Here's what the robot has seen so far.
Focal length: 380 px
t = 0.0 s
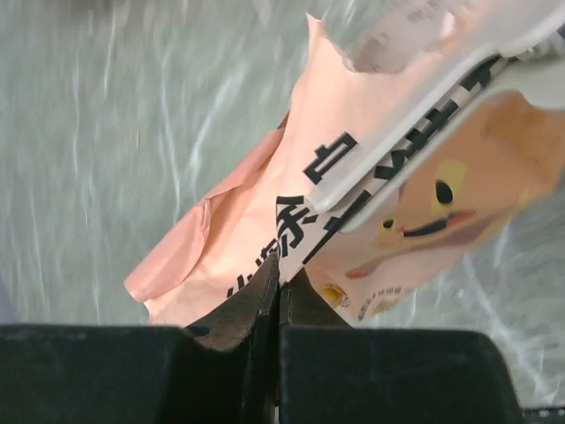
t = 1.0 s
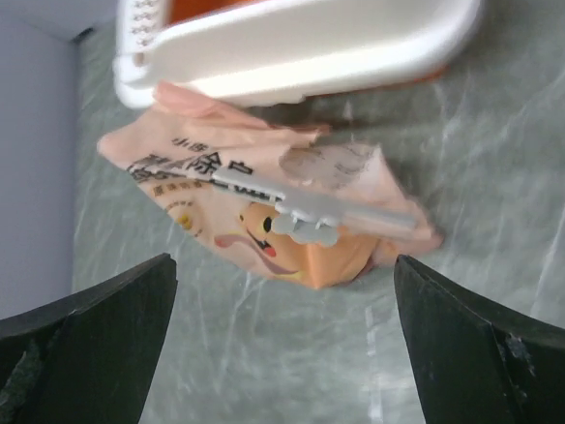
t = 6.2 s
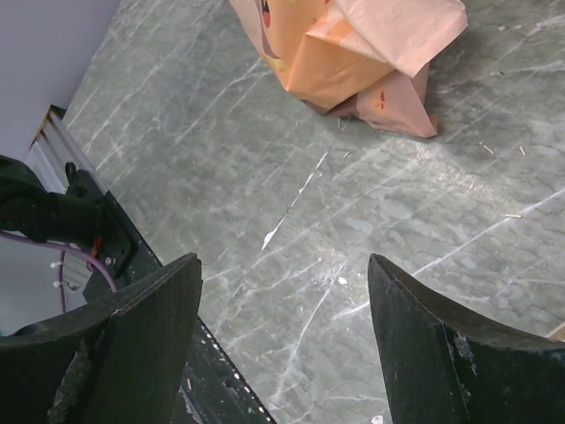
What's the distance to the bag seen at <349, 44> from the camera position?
236 millimetres
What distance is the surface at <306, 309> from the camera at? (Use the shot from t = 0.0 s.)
89 millimetres
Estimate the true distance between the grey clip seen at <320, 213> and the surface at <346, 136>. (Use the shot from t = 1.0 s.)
177 millimetres
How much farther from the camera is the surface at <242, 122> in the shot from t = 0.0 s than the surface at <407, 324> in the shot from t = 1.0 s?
196 millimetres
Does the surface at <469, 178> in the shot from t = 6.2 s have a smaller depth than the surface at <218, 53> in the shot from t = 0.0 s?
yes
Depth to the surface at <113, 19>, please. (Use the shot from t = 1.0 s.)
654 millimetres
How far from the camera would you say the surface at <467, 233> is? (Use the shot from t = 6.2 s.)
263 millimetres
